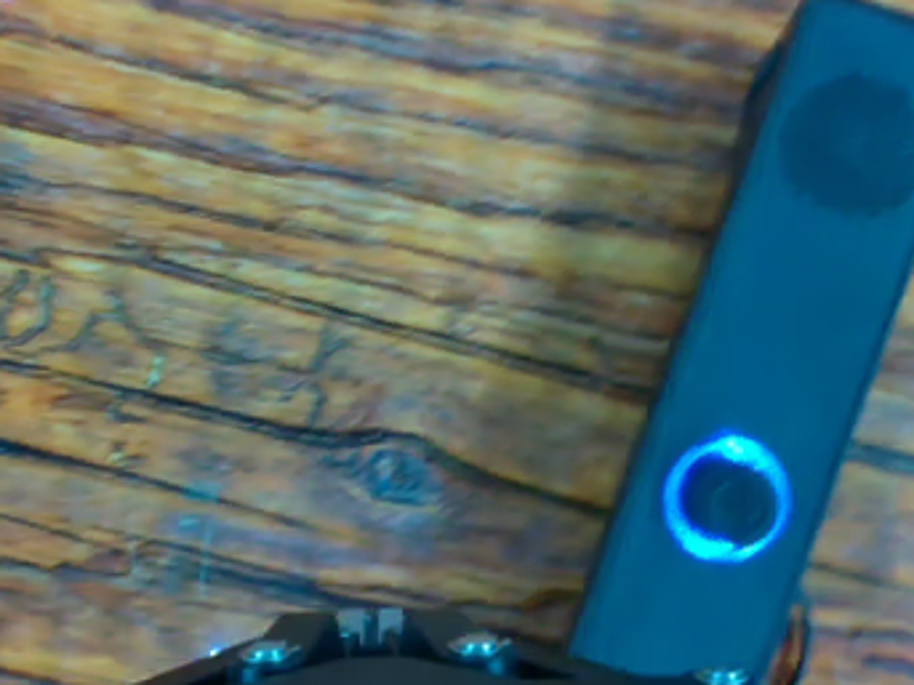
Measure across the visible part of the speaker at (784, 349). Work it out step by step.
Physical size ≈ 5.8 cm
Edge pixels: (689, 317), (871, 379)
Apparent size = √((871 − 689)² + (379 − 317)²) = 192 px
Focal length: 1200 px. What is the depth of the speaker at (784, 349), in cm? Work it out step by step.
Distance = focal length × physical size / apparent size = 1200 × 5.8 / 192 = 36.2 cm
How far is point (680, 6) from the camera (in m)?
0.43
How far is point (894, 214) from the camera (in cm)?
37.0
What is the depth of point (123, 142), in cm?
41.4
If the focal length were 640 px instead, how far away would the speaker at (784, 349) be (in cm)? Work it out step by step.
Distance = focal length × physical size / apparent size = 640 × 5.8 / 192 = 19.3 cm
